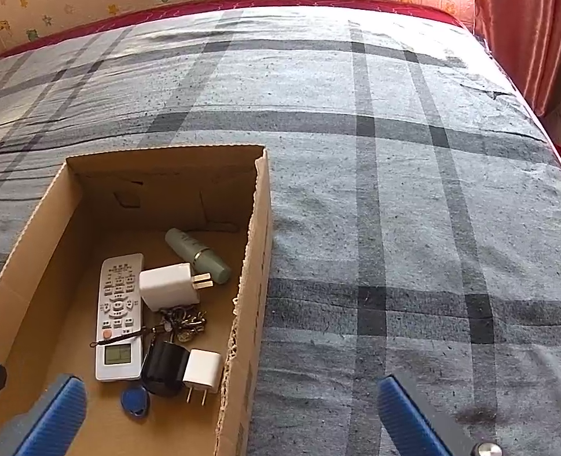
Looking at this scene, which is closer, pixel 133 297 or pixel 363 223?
pixel 133 297

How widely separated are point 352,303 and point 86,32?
1395mm

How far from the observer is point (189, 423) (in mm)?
257

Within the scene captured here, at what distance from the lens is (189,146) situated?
317 millimetres

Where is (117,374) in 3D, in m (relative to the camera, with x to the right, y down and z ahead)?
(-0.144, 0.128, 0.273)

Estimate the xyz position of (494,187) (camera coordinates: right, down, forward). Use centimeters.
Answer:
(29.6, -6.4, 42.7)

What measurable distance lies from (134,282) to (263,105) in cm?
36.3

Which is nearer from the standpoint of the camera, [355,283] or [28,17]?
[355,283]

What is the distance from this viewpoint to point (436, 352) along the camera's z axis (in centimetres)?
29.2

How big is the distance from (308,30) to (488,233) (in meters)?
0.614

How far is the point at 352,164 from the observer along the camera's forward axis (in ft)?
1.502

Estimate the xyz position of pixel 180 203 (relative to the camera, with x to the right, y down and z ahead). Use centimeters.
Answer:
(-10.5, -2.7, 36.8)

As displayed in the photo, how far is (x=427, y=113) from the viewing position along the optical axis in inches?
21.17

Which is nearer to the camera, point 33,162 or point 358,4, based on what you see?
point 33,162

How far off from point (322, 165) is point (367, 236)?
12.5 centimetres

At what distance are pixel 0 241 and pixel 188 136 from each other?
1.078ft

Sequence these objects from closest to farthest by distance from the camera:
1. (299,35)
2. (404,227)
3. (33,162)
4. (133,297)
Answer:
(133,297) < (404,227) < (33,162) < (299,35)

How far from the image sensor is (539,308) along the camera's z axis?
1.008ft

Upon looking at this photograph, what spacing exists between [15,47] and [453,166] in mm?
1890

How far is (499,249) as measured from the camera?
0.362m

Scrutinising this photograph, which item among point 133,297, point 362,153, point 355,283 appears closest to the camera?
point 133,297

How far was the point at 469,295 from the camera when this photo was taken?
327 millimetres

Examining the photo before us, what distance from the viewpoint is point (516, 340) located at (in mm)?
290
